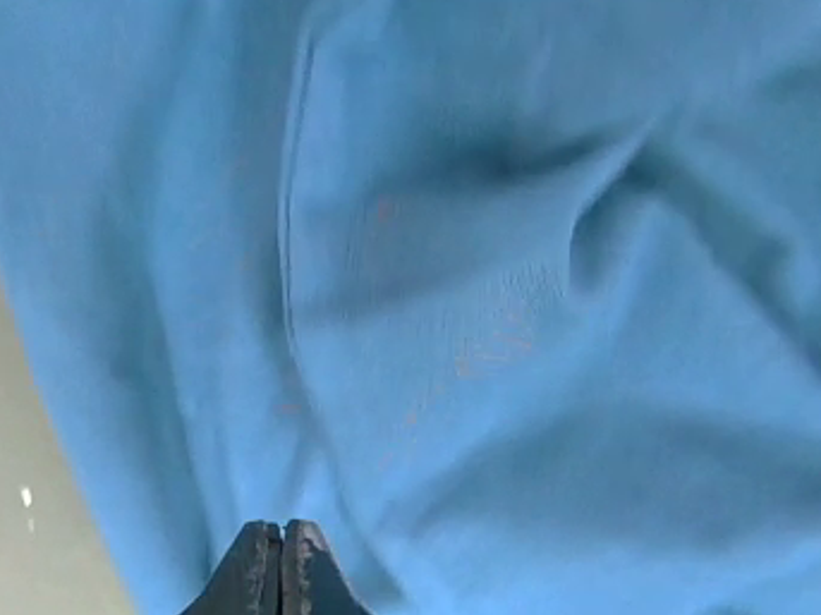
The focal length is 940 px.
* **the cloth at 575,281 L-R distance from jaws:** right 5.9 centimeters
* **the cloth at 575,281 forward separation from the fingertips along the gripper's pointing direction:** 6.2 centimeters
